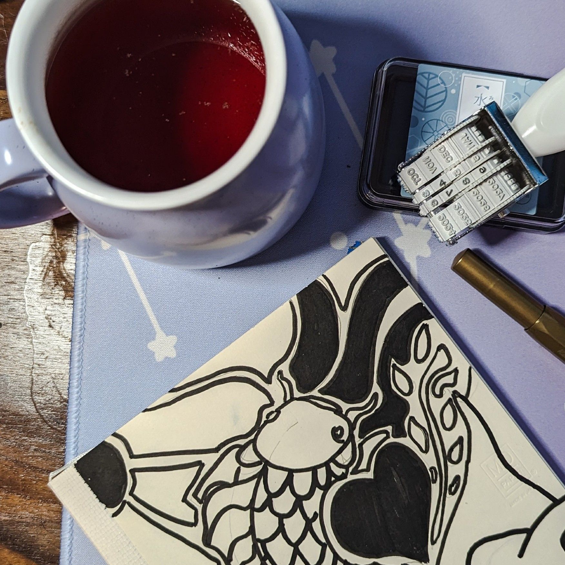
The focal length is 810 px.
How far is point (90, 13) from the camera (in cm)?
22.9
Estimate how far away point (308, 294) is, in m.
0.28
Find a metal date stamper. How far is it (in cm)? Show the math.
Pixel: (470, 173)
Opposite edges: (419, 209), (520, 140)
Span in the image = sqrt((520 - 419)^2 + (209 - 140)^2) = 122 px
Physical span ≈ 3.9 cm
Distance = focal length * physical span / span in the image = 810 * 3.9 / 122 = 25.9 cm
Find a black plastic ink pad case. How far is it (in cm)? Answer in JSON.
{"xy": [449, 91], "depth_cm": 27.6}
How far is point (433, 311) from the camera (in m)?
0.28
